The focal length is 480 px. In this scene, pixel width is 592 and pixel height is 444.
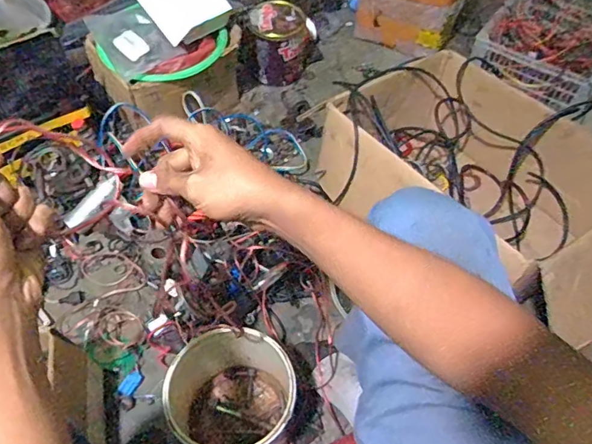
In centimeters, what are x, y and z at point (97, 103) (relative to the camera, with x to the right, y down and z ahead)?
(-44.2, -26.3, 107.2)

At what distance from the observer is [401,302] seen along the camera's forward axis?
0.382m

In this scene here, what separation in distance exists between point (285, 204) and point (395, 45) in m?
1.094

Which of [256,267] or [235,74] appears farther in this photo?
[235,74]

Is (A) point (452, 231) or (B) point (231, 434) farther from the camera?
(B) point (231, 434)

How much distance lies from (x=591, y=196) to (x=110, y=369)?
0.946m

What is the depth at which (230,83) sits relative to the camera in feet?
3.819

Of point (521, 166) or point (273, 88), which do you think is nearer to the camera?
point (521, 166)

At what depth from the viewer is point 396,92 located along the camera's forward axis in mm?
1075

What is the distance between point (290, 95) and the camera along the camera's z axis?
47.83 inches

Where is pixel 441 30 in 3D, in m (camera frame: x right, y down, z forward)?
(0.373, -0.490, 1.237)

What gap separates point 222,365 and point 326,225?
0.532 metres

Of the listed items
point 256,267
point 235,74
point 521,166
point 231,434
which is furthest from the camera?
point 235,74

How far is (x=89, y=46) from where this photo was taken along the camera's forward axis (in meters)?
1.033

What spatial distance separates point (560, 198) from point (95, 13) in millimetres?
1062

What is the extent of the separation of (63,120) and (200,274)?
463mm

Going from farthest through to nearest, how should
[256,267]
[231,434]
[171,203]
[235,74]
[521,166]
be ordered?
1. [235,74]
2. [521,166]
3. [256,267]
4. [231,434]
5. [171,203]

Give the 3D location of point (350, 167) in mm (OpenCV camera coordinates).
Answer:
(100, -100, 880)

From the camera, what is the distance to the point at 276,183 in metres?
0.387

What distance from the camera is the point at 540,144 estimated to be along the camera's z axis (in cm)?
94.3

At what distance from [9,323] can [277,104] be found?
98.2 cm

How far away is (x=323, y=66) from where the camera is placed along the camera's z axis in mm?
1266

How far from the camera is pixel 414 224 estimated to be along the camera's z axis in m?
0.440
